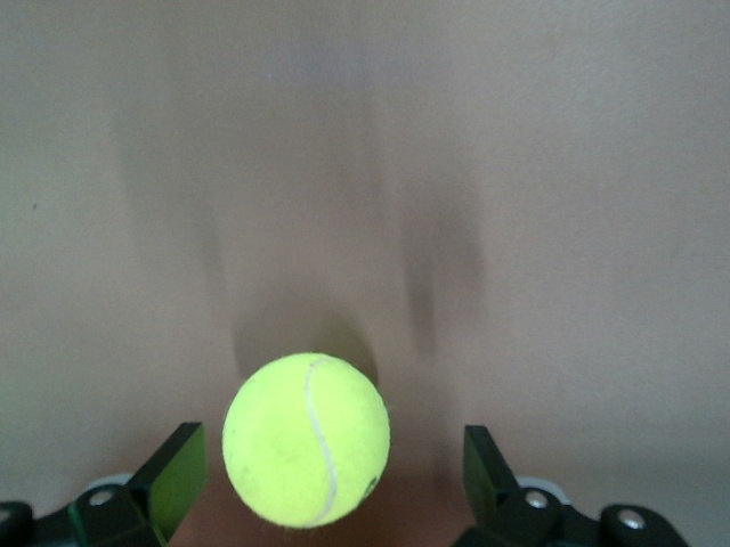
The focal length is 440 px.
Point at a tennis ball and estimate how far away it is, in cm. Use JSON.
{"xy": [305, 427], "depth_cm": 13.7}
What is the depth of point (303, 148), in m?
0.182
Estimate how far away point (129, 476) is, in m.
0.225
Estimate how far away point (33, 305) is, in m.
0.222
